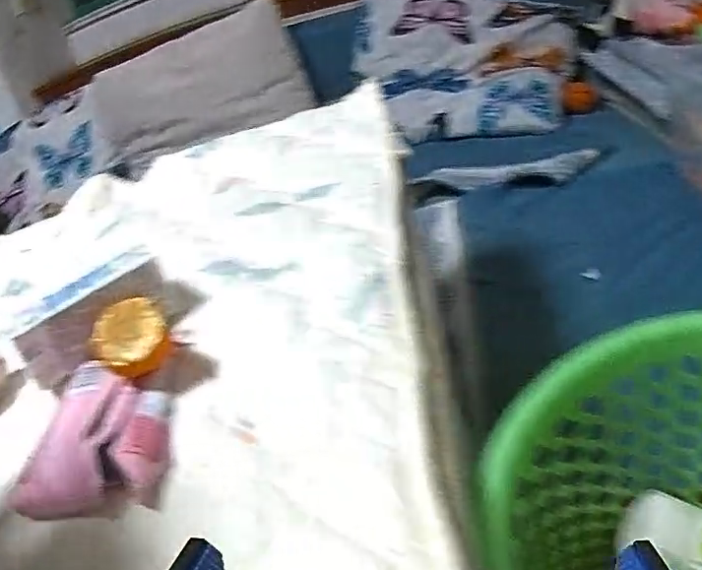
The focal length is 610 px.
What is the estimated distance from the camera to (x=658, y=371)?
316mm

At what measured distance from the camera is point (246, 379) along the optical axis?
1.039 feet

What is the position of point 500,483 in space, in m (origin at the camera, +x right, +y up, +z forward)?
(0.066, -0.087, 0.252)

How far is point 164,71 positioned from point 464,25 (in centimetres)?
83.0

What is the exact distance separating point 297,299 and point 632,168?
0.962 m

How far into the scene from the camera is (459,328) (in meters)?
0.827

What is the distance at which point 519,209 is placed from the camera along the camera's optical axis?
3.438 feet

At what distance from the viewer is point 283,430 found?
27.6cm

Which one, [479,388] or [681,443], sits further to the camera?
[479,388]

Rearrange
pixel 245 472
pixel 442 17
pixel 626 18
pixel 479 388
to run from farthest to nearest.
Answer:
pixel 442 17 > pixel 626 18 > pixel 479 388 > pixel 245 472

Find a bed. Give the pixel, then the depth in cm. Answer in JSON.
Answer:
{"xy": [610, 225], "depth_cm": 93.4}

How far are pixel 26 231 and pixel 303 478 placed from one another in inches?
25.50

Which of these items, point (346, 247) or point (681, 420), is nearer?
point (681, 420)

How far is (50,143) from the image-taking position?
1.693m

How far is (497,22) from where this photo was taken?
1495mm

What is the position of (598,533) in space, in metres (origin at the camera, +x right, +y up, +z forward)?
(0.162, -0.160, 0.351)

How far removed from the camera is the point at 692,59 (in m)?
0.925

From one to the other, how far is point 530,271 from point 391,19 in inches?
38.65
